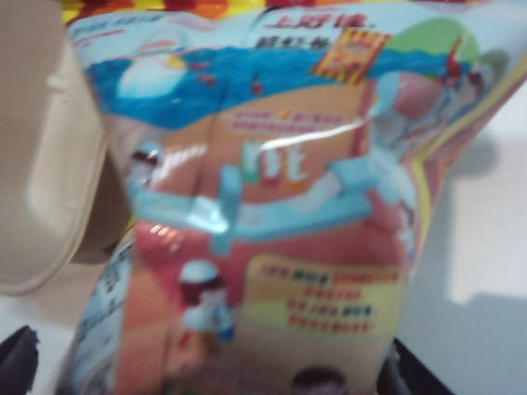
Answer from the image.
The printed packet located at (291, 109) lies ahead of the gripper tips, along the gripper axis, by 0.008 m.
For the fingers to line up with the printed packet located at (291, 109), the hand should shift 0.017 m right.
